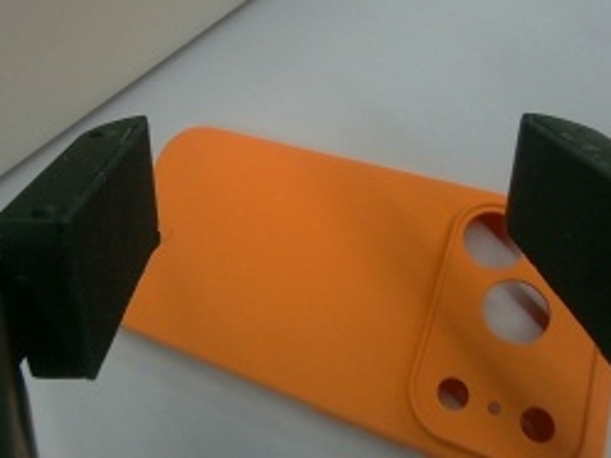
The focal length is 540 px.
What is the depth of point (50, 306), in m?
0.07
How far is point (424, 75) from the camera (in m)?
0.20
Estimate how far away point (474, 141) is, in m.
0.18
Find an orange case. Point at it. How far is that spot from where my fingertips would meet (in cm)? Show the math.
Where the fingertips would meet: at (336, 203), depth ≈ 11.2 cm
Orange case: at (316, 284), depth ≈ 16.0 cm
Ahead = object depth − fingertip depth = 16.0 − 11.2 = 4.8 cm
Right of the fingertips ≈ -0.2 cm
Down from the fingertips ≈ 2.8 cm
Straight-line distance = √(ahead² + right² + down²) = √(4.8² + (-0.2)² + 2.8²) = 5.6 cm
